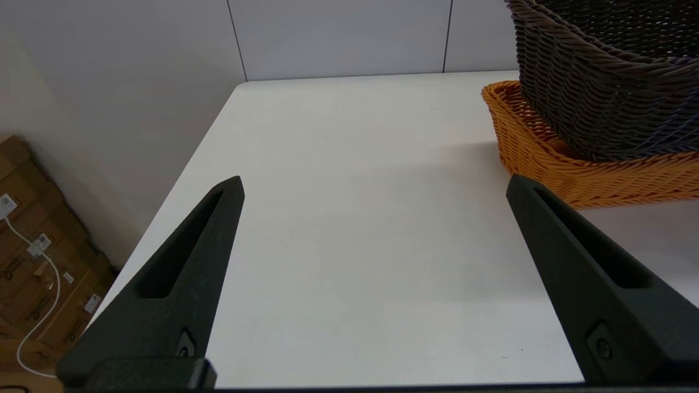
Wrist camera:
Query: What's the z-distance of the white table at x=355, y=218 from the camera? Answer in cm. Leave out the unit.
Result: 40.2
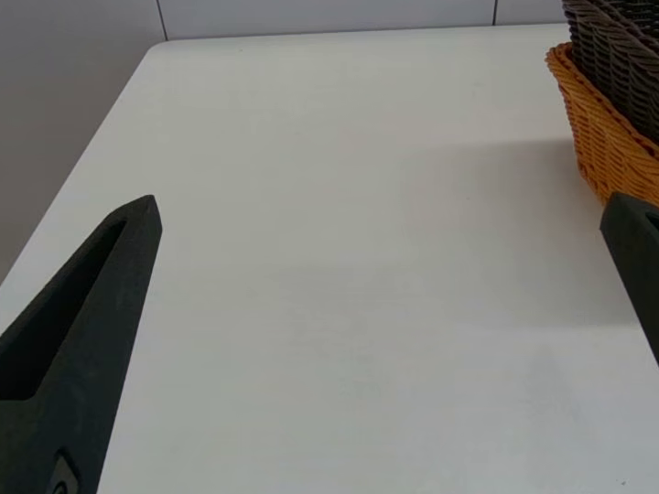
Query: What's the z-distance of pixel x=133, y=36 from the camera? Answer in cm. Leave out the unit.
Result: 70.9
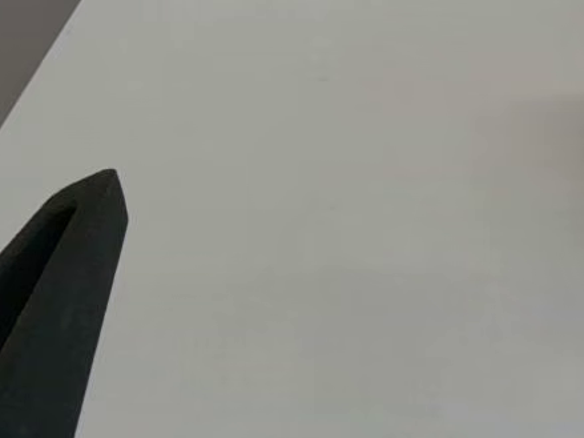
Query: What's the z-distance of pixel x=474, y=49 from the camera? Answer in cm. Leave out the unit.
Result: 54.9
